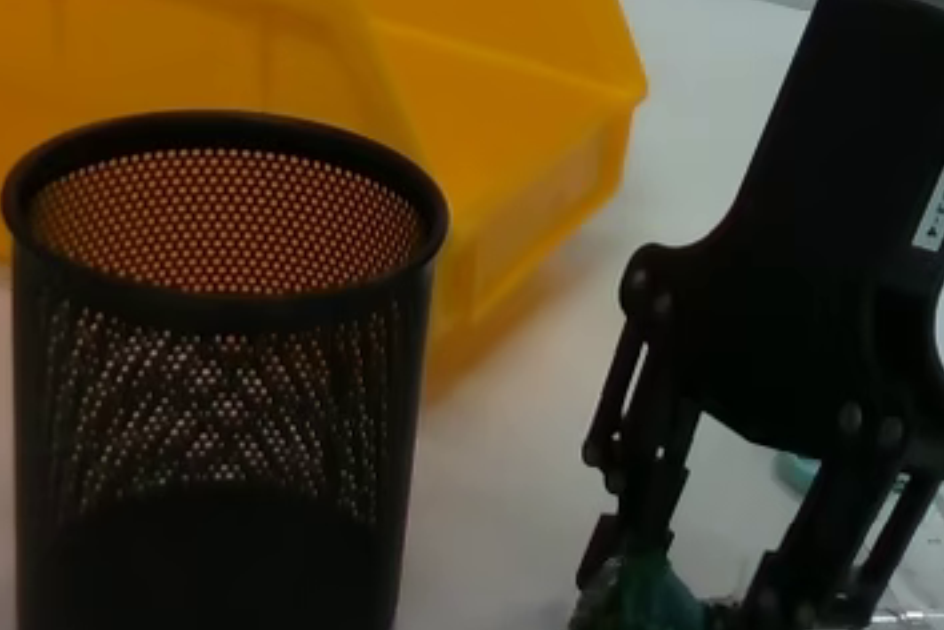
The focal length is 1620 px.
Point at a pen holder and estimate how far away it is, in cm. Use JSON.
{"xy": [225, 265], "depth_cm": 36.1}
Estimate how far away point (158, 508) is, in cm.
30.3
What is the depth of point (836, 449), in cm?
31.2
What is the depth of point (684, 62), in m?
0.73
